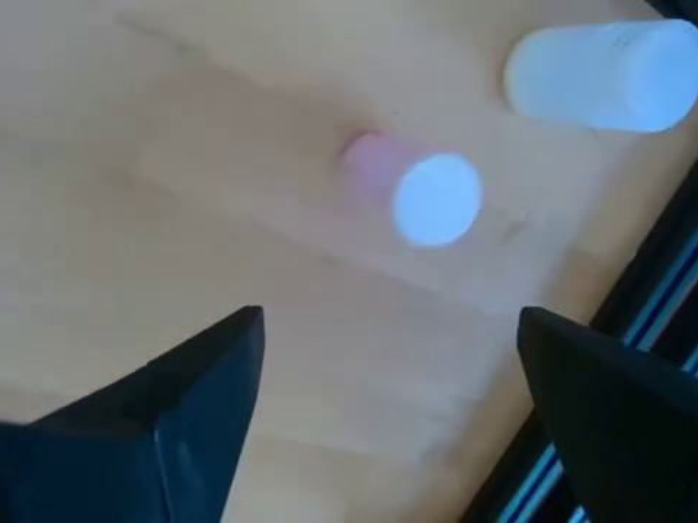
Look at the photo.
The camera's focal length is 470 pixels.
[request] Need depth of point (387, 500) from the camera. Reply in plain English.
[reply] Roughly 26.2 cm.
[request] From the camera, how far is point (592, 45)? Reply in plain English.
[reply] Roughly 15.7 cm.
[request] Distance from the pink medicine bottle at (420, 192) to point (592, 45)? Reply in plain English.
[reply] Approximately 8.2 cm.
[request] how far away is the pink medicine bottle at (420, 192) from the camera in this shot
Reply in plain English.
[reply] It's 14.0 cm away.
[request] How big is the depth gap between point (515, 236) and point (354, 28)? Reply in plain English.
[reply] My estimate is 5.6 cm.
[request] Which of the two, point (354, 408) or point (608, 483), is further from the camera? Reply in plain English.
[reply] The farther one is point (354, 408).
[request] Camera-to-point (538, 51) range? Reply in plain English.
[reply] I'd estimate 18.1 cm.
